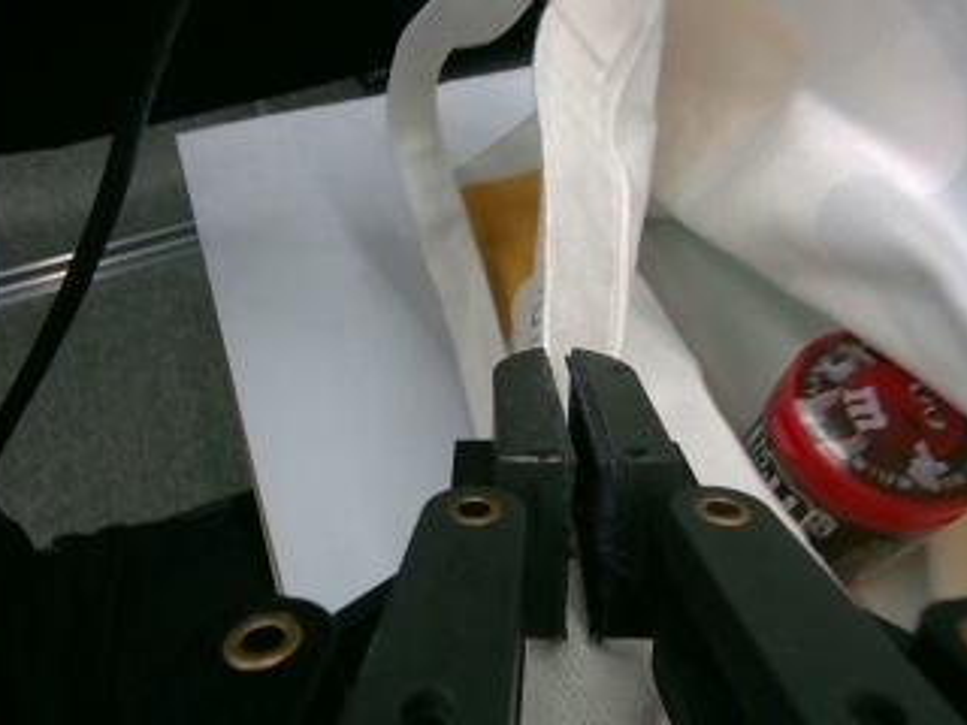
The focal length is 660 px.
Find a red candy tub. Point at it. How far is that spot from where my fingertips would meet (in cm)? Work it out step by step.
Where the fingertips would meet: at (552, 400), depth ≈ 11.2 cm
Red candy tub: at (871, 454), depth ≈ 18.7 cm
Ahead = object depth − fingertip depth = 18.7 − 11.2 = 7.5 cm
Right of the fingertips ≈ 9.7 cm
Down from the fingertips ≈ 2.0 cm
Straight-line distance = √(ahead² + right² + down²) = √(7.5² + 9.7² + 2.0²) = 12.4 cm
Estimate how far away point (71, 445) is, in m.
0.943
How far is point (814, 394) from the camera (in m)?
0.200
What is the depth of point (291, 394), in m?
0.286
